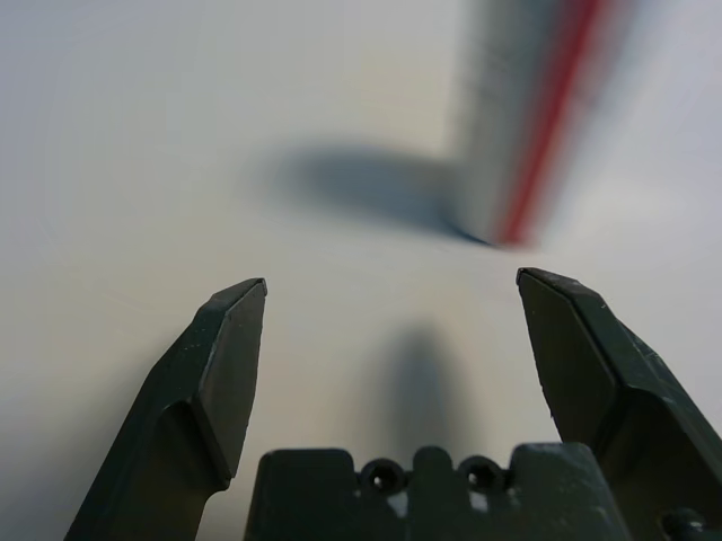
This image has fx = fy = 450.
The surface at (454, 114) closer than the bottle at (530, 114)?
Nope.

The surface at (137, 435) closer than the surface at (568, 116)?
Yep.

The surface at (167, 383) closer than the surface at (359, 173)?
Yep.

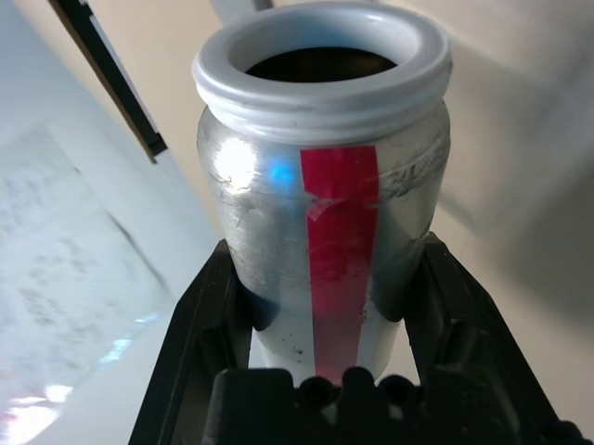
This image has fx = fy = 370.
The silver bottle at (324, 184) closer than the surface at (426, 350)?
Yep.

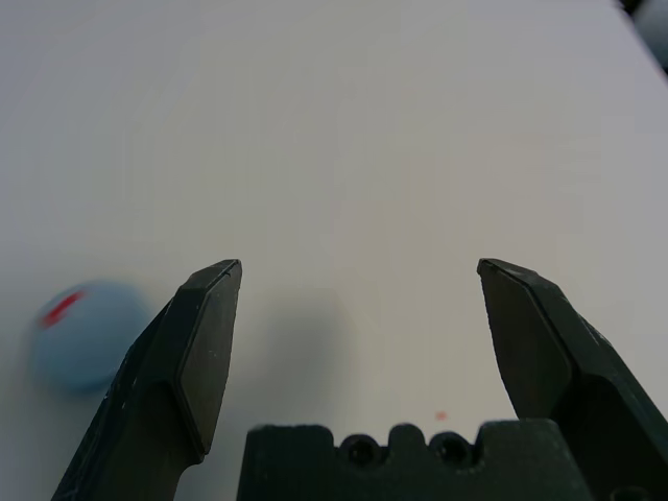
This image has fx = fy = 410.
The cap at (84, 335) closer than the surface at (76, 29)?
Yep.

